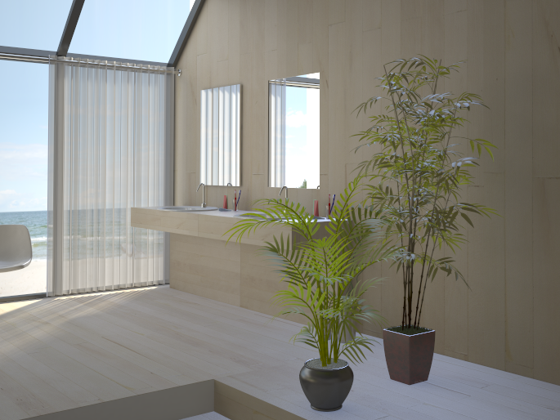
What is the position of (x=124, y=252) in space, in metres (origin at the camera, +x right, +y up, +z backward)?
(-1.42, -0.38, -6.76)

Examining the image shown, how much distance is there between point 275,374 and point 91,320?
1996 millimetres

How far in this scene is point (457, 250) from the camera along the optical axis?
4.32 metres

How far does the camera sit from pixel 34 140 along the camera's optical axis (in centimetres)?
1601

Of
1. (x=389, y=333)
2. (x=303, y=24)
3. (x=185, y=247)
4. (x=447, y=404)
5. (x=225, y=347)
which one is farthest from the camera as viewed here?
(x=185, y=247)

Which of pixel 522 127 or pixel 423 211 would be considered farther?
pixel 423 211

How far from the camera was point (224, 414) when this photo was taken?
392 cm

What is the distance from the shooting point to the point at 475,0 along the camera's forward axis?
4.12 metres

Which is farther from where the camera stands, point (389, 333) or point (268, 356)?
point (268, 356)

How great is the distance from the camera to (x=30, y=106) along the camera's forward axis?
628 inches

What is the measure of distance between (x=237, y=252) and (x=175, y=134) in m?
1.67

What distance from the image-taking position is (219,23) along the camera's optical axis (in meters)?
6.39

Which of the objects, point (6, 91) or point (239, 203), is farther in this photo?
point (6, 91)

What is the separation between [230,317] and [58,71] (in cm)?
265

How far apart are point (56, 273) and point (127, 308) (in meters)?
0.89

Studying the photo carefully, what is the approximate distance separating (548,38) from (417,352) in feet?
5.93

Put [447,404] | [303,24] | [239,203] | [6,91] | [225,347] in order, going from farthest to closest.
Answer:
[6,91]
[239,203]
[303,24]
[225,347]
[447,404]

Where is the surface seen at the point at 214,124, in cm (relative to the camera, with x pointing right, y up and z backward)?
(-58, 76, -646)

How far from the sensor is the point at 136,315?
571 cm

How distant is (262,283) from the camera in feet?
18.8

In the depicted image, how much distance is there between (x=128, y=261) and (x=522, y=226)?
398 cm

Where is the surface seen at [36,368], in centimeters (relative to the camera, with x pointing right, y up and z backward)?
(-137, -89, -424)

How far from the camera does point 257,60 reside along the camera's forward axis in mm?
5934
